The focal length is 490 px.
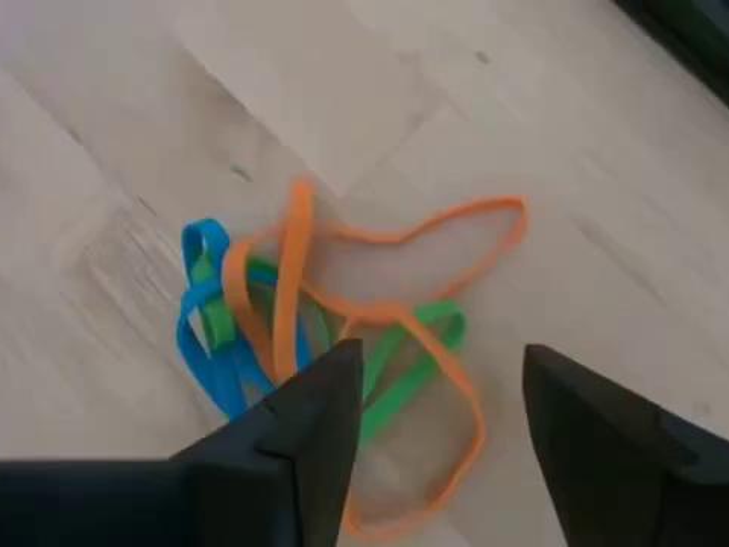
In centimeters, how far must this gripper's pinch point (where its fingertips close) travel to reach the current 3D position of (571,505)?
3.8

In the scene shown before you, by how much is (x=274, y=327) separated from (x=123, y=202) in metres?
0.065

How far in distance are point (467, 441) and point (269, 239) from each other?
8.6 centimetres

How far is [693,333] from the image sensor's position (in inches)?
5.64

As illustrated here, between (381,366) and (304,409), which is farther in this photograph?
(381,366)

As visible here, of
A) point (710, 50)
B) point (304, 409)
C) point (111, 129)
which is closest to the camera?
point (304, 409)

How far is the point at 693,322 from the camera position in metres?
0.143

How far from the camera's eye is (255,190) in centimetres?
16.0

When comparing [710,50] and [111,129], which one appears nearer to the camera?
[710,50]

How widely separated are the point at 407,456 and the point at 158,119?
134 millimetres

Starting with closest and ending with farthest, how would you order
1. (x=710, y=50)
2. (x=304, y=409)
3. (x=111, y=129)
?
(x=304, y=409)
(x=710, y=50)
(x=111, y=129)

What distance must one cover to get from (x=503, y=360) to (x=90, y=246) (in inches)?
5.33

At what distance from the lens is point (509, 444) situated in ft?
0.478

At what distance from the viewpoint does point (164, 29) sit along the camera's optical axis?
0.552 feet

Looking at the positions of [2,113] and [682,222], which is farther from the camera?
[2,113]

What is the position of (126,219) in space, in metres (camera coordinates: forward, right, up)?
(0.163, -0.076, 0.017)

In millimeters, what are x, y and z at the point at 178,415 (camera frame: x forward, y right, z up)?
(156, -57, -44)

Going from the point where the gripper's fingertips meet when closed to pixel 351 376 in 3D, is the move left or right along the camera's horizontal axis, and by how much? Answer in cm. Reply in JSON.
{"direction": "left", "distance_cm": 2.1}

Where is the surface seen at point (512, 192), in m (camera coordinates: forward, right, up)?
(0.152, 0.047, 0.026)

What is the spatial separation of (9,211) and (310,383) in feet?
0.463

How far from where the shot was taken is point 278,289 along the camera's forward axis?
0.147m

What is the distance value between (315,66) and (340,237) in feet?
0.188

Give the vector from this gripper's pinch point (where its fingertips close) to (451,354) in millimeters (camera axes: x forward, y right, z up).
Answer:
(41, 8, -6)

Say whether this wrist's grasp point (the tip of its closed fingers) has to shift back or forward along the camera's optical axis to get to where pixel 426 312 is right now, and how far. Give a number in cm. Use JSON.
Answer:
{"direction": "forward", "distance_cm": 4.2}

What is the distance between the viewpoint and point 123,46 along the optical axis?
0.555 ft

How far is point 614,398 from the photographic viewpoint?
75mm

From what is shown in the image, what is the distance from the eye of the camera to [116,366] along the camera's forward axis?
0.522 feet
